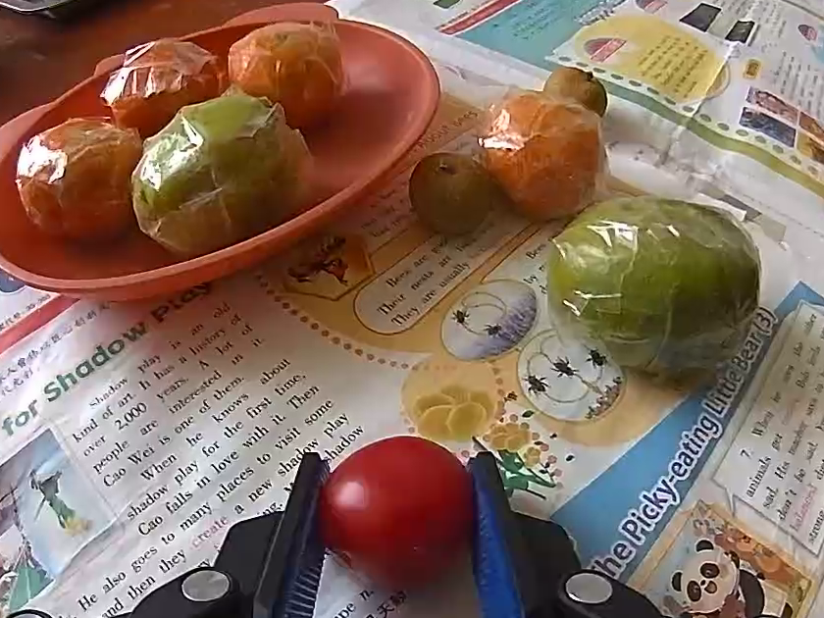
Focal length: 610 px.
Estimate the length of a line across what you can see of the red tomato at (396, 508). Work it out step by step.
Actual span ≈ 2.9 cm
Edges: (396, 437), (396, 587)
Span in the image = 587 - 437 = 150 px
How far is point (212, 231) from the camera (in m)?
0.15
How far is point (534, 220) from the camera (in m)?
0.18
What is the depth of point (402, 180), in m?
0.19
